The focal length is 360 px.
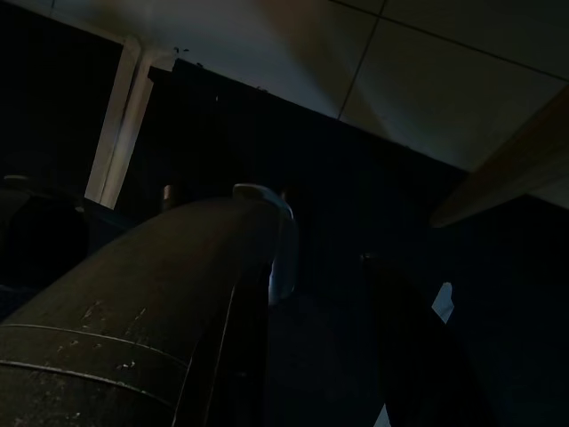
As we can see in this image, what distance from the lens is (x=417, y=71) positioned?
1.945 ft

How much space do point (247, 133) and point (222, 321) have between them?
0.586 m

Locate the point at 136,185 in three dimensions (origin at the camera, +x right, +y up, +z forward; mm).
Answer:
(-281, 43, 676)

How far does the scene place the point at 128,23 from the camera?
0.651 metres

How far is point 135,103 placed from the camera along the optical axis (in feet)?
2.179

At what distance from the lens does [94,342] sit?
103mm

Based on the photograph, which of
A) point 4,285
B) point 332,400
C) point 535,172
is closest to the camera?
point 535,172

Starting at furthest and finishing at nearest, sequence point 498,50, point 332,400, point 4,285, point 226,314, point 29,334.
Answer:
1. point 332,400
2. point 498,50
3. point 4,285
4. point 29,334
5. point 226,314

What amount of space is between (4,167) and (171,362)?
2.632 ft

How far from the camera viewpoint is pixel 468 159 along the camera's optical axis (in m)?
0.592

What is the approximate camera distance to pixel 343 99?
0.612m

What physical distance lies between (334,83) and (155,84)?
326 mm

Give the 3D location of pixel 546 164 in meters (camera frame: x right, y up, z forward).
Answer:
(0.163, 0.028, 0.223)

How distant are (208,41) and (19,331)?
2.049 ft

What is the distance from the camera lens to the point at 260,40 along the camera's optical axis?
2.035ft

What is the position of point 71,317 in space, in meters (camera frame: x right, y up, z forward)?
(-0.066, -0.034, 0.111)

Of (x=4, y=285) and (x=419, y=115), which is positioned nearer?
(x=4, y=285)

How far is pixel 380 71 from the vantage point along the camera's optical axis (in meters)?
0.600

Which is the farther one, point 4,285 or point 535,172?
point 4,285

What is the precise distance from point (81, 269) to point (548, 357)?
2.366 feet

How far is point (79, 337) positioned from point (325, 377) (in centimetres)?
61.4

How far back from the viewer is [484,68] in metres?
0.579

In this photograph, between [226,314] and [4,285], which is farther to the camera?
[4,285]
